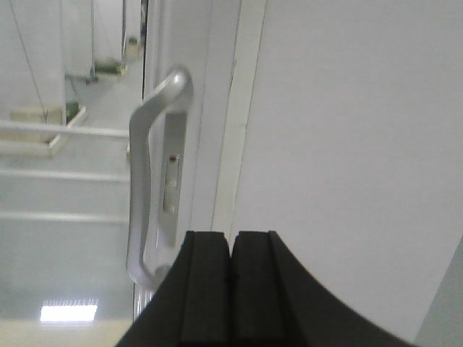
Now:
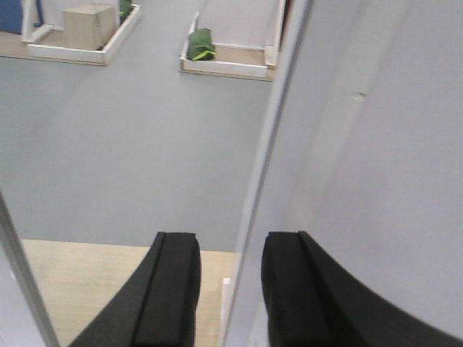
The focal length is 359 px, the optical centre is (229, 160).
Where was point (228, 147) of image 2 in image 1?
hidden
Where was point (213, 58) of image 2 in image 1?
hidden
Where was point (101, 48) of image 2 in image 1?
[47, 143]
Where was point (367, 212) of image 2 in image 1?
[263, 213]
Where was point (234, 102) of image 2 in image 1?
hidden
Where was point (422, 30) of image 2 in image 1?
[270, 90]
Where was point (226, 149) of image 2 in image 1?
hidden
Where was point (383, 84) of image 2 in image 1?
[256, 120]
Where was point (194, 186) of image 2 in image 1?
hidden
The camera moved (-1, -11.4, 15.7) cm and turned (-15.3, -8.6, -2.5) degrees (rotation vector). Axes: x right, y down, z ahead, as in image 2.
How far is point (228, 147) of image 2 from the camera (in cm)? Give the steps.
In image 1: hidden, so can't triangulate
Depth by eye ~ 190.1 cm
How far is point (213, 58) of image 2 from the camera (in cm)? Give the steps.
In image 1: hidden, so can't triangulate
Depth by eye ~ 255.6 cm
